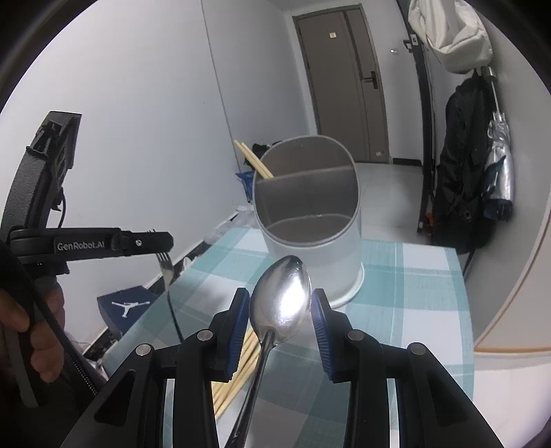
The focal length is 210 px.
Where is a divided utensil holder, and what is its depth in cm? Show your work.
Position in the image: (310, 221)
Edge pixels: (258, 224), (359, 220)
Size in the image = sqrt((359 - 258)**2 + (224 - 220)**2) = 101 px
Actual size ~ 9.6 cm
Distance = focal length * actual size / size in the image = 210 * 9.6 / 101 = 20.0 cm
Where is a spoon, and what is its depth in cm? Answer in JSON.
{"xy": [281, 303], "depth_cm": 11.9}
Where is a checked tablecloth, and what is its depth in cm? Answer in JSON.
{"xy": [413, 293], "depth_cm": 22.6}
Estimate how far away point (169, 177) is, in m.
0.942
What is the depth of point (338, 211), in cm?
22.8
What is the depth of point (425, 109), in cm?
62.6
